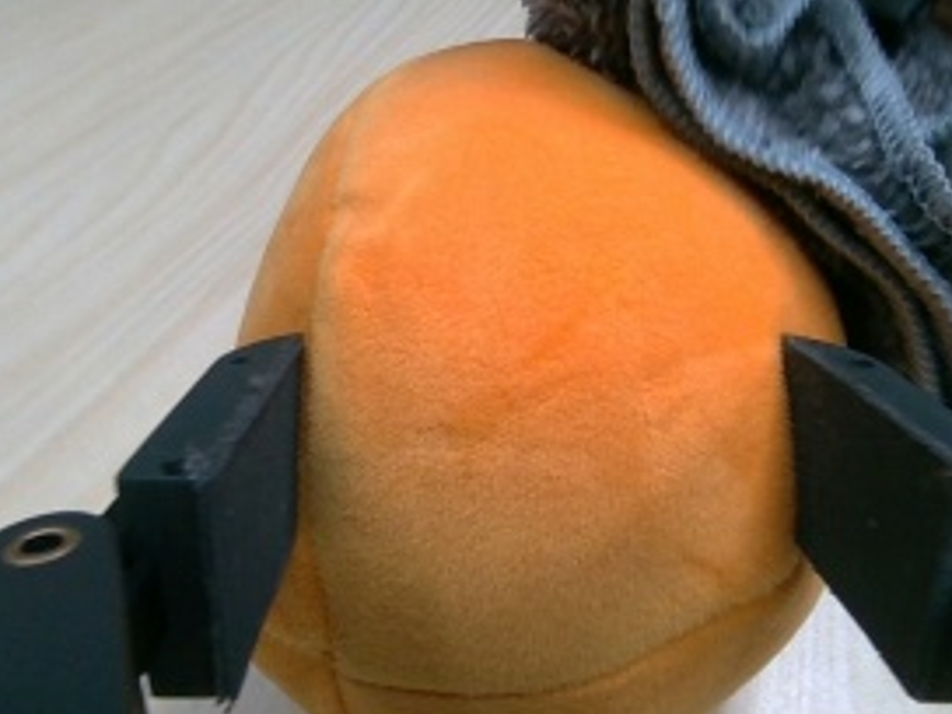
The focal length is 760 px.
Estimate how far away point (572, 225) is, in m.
0.091
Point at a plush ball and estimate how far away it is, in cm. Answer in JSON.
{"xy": [540, 285], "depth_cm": 8.8}
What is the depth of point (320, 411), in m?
0.087
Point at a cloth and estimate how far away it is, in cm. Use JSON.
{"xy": [873, 134], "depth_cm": 12.3}
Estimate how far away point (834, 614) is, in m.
0.181
